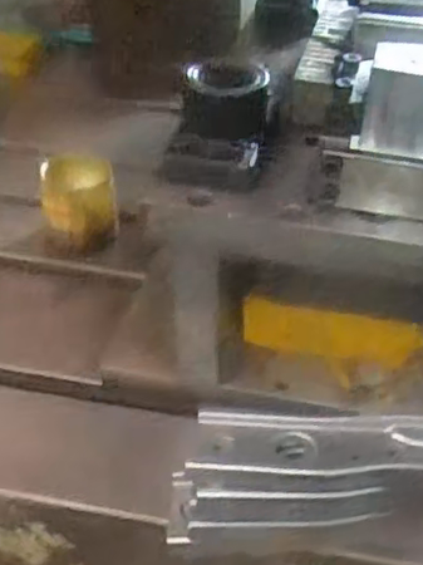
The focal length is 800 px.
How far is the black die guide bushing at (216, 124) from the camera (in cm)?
67.1
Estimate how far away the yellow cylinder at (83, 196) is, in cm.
93.8
